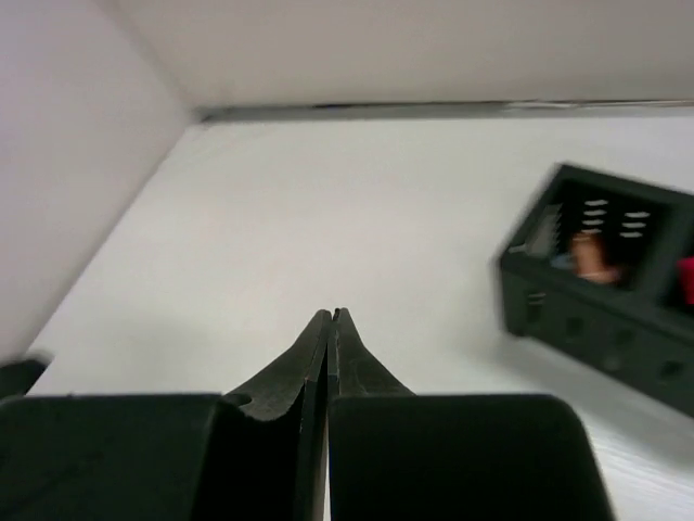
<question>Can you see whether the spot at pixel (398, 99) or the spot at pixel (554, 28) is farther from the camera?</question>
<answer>the spot at pixel (398, 99)</answer>
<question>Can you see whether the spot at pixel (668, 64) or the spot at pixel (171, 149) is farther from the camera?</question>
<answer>the spot at pixel (171, 149)</answer>
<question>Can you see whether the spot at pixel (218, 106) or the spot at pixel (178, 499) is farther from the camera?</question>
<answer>the spot at pixel (218, 106)</answer>
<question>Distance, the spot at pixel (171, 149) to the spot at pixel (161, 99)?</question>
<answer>91 mm</answer>
